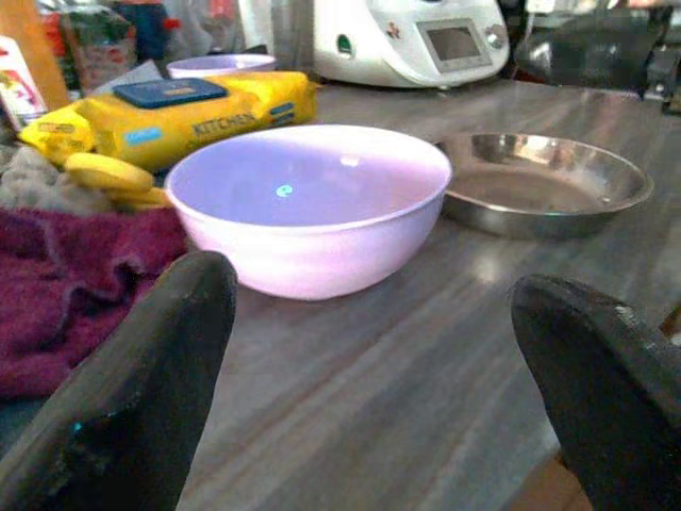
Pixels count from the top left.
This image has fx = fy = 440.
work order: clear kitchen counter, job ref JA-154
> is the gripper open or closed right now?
it's open
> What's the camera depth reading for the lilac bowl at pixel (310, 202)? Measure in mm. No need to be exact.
262 mm
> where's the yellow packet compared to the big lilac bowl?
the yellow packet is on the counter just behind the lilac bowl.
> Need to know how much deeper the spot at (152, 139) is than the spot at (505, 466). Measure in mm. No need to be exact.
183 mm
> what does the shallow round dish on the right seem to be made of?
shiny metal
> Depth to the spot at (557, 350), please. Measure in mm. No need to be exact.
82 mm
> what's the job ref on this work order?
the job ref is JA-154.
